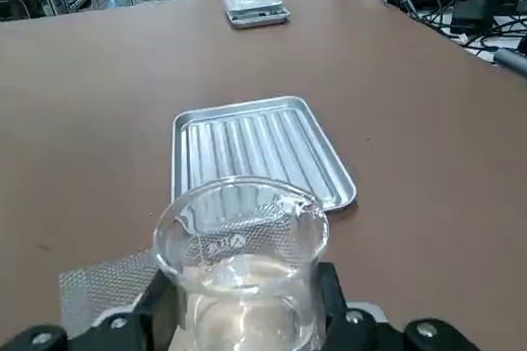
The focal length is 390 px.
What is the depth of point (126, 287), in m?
0.329
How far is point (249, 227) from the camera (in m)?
0.170
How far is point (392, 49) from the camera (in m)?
0.780
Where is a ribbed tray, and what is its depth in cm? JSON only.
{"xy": [271, 138], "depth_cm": 52.9}
